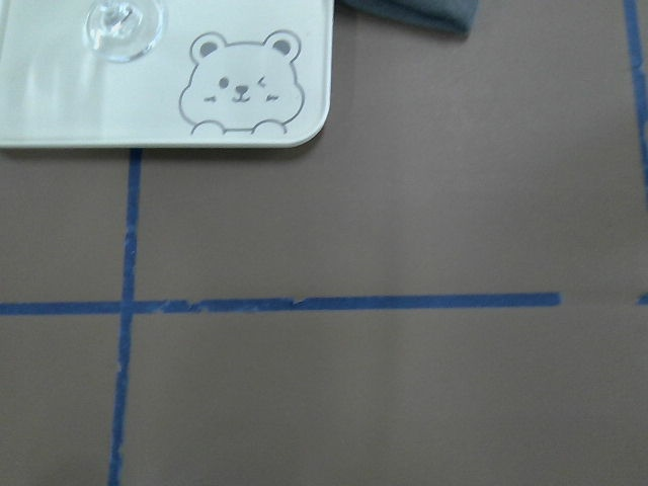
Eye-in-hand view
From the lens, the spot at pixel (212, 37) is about 15.5 inches away.
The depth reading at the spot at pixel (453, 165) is 14.2 inches.
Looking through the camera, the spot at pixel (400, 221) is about 14.0 inches away.
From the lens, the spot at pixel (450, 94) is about 14.6 inches away.
